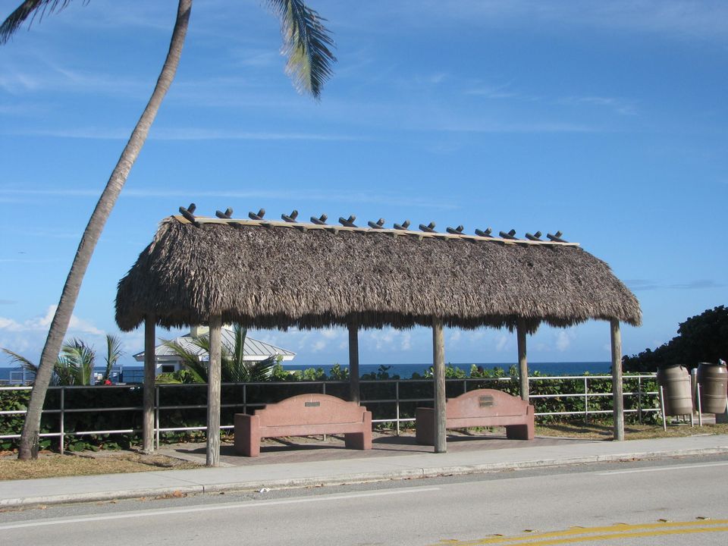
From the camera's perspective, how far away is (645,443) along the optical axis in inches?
685

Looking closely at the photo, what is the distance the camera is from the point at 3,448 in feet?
50.3

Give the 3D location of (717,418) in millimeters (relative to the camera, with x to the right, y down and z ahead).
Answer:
(9009, 3718, 21734)

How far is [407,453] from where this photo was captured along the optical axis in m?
16.1

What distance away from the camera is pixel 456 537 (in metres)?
8.13

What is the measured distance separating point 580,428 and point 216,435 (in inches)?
405

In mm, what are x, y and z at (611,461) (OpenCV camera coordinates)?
(4404, 3352, 15180)

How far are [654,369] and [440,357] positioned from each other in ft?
66.4

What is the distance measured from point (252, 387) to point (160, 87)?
6.87 metres

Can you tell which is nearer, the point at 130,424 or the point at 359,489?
the point at 359,489

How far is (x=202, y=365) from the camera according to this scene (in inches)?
770

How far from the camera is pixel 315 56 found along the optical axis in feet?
51.8

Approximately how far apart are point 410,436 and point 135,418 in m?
6.16

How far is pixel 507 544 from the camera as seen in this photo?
7.75 m

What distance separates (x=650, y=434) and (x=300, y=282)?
951cm

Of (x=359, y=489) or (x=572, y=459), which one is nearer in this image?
(x=359, y=489)

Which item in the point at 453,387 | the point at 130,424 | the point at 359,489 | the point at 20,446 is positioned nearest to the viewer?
the point at 359,489

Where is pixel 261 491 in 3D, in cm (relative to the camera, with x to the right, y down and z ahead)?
(-141, 299, 1170)

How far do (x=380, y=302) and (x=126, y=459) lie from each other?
17.2 ft

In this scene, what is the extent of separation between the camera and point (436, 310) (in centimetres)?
1570

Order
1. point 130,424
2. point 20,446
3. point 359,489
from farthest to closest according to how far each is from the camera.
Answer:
point 130,424
point 20,446
point 359,489

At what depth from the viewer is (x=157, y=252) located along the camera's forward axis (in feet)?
47.7

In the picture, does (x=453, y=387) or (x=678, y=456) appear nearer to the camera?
(x=678, y=456)
